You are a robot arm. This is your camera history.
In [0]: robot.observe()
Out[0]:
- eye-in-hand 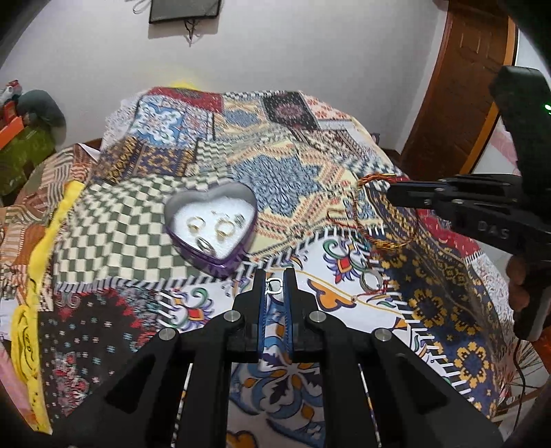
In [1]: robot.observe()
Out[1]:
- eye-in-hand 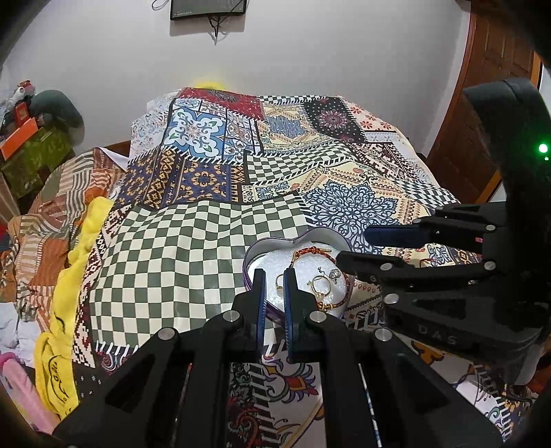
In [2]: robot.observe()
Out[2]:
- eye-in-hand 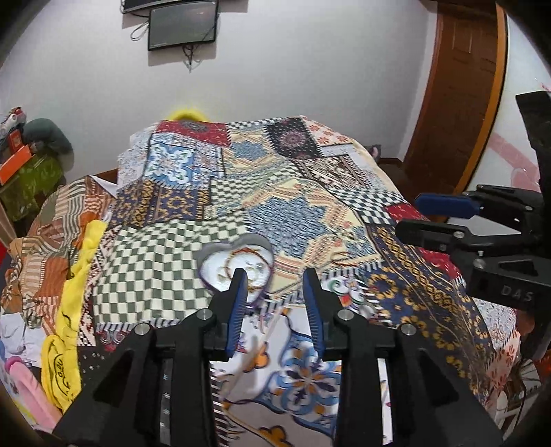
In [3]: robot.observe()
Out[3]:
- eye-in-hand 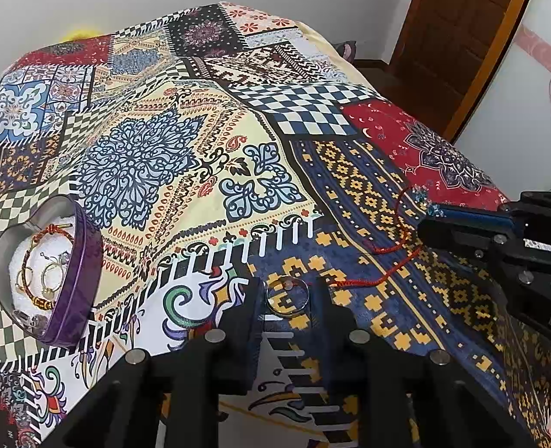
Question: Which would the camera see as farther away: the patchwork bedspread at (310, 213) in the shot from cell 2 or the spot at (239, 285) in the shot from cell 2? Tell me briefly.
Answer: That's the patchwork bedspread at (310, 213) in the shot from cell 2.

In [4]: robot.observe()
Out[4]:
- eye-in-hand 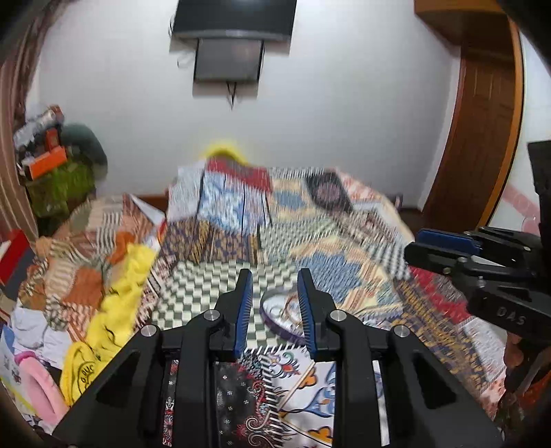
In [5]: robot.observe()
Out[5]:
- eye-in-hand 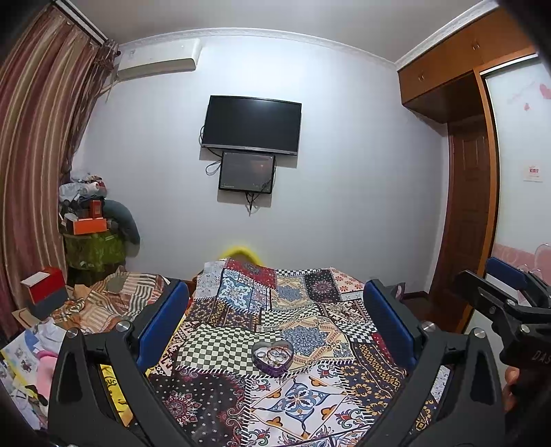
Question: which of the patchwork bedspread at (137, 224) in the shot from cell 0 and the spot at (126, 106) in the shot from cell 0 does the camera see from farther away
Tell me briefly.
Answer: It would be the spot at (126, 106) in the shot from cell 0.

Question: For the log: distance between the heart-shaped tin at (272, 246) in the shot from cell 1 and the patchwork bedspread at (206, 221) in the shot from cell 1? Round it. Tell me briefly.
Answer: That's roughly 9 centimeters.

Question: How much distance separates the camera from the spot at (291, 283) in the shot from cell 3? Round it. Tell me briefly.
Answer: Somewhere near 13 centimeters.

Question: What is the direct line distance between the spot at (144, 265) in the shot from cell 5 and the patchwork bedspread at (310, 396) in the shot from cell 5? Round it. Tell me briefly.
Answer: Roughly 179 centimeters in a straight line.

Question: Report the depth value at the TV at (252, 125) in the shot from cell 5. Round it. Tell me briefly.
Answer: That's 148 centimeters.

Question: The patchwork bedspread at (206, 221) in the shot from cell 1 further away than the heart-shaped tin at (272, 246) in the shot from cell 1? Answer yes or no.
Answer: Yes.

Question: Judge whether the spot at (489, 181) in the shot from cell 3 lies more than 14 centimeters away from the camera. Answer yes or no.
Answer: Yes.

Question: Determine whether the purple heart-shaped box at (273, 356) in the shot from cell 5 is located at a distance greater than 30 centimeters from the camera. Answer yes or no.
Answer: Yes.

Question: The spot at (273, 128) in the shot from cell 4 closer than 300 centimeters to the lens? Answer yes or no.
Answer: Yes.

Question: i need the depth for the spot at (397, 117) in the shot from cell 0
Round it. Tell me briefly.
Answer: Maybe 165 centimeters.

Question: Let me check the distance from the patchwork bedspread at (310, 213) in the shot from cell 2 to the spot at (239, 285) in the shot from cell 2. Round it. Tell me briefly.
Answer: About 26 centimeters apart.

